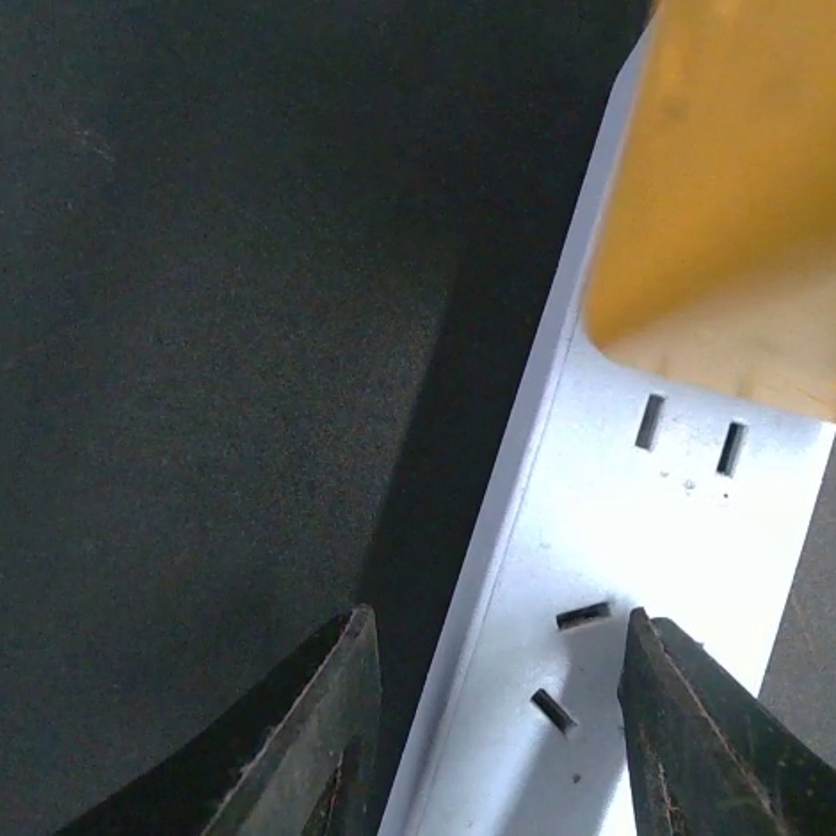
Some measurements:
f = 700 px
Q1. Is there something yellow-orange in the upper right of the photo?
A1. Yes, there is.

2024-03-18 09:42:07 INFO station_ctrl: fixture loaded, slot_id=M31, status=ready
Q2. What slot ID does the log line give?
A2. M31

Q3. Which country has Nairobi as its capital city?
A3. Nairobi is the capital city of Kenya.

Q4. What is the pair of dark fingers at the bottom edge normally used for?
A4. They are normally used for gripping and picking up objects.

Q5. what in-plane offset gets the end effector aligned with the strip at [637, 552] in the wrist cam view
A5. Shift 0.7 inches right and 0.5 inches up.

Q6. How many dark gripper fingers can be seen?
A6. There are two gripper fingers in view.

